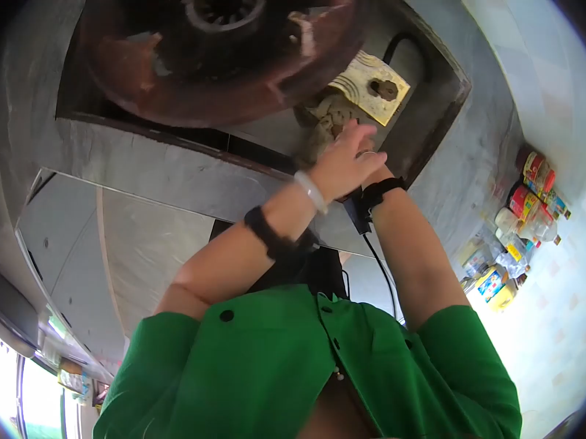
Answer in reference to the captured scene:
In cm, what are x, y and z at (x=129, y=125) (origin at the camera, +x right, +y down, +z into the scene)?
(-23.1, -13.5, 23.7)

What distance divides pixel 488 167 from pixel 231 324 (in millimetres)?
704

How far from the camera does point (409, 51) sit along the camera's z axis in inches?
15.37

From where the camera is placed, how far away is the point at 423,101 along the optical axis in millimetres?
411

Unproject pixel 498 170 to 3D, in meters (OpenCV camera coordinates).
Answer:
(0.640, -0.155, 0.466)

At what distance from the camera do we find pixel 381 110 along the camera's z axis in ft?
1.112

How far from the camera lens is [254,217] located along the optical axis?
0.273 metres

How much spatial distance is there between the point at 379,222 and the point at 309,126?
9.33 inches

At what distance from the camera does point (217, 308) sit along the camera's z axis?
0.190 meters

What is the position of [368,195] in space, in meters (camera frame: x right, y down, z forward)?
(0.119, -0.037, 0.342)

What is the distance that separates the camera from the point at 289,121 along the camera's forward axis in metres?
0.472

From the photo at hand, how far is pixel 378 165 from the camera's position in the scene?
0.267 meters

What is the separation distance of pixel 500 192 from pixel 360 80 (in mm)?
689

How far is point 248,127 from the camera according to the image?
46.1 centimetres

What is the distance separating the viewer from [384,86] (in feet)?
0.958

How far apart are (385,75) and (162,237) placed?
1.476 metres
